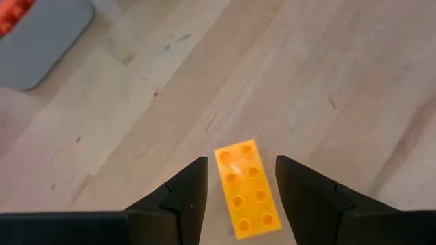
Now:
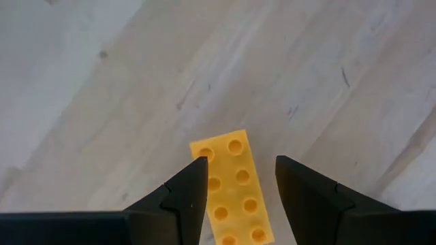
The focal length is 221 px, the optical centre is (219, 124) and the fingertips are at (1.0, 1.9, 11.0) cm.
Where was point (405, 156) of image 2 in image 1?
[392, 161]
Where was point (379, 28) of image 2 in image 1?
[355, 66]
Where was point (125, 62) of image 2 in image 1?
[171, 98]
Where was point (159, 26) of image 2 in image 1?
[194, 74]
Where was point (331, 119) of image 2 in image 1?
[325, 133]
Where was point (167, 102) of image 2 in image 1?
[198, 125]
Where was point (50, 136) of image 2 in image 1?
[116, 151]
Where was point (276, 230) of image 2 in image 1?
[282, 219]
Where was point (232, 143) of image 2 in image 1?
[244, 148]
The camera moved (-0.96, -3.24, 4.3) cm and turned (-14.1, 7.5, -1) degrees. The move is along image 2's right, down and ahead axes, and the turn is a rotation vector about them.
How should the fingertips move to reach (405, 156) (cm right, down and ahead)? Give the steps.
In image 1: (392, 161)
Lens distortion: small
Corrected for the turn = (392, 161) rotated by (14.1, -7.5, 1) degrees = (348, 108)
Shift in x = 348 − 405 = -57 px
Pixels from centre = 348 − 219 = 129 px
Depth = (focal length × move right − pixels from centre × move ahead) / shift = (221 × (-0.96) − 129 × 4.3) / (-57) = (-212.16 − 554.7) / (-57) = -766.86 / (-57) = 13.5 cm
Right of the camera = (x − centre x) × depth / focal length = (405 − 219) × 13.5 / 221 = 11.4 cm
Down from the camera = (y − centre y) × depth / focal length = (156 − 124) × 13.5 / 221 = 2.0 cm
From the fingertips = (right, down, depth) − fingertips = (11.4, 2.0, 13.5) − (1.0, 1.9, 11.0) = (10.4, 0.1, 2.5) cm
Between the fingers? no
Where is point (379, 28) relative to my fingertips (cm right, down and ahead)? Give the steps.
In image 1: (355, 66)
Lens distortion: small
Corrected for the turn = (355, 66) rotated by (14.1, -7.5, 1) degrees = (330, 12)
Shift in x = 330 − 379 = -49 px
Pixels from centre = 330 − 219 = 111 px
Depth = (focal length × move right − pixels from centre × move ahead) / shift = (221 × (-0.96) − 111 × 4.3) / (-49) = (-212.16 − 477.3) / (-49) = -689.46 / (-49) = 14.1 cm
Right of the camera = (x − centre x) × depth / focal length = (379 − 219) × 14.1 / 221 = 10.2 cm
Down from the camera = (y − centre y) × depth / focal length = (28 − 124) × 14.1 / 221 = -6.1 cm
From the fingertips = (right, down, depth) − fingertips = (10.2, -6.1, 14.1) − (1.0, 1.9, 11.0) = (9.2, -8.0, 3.1) cm
Between the fingers? no
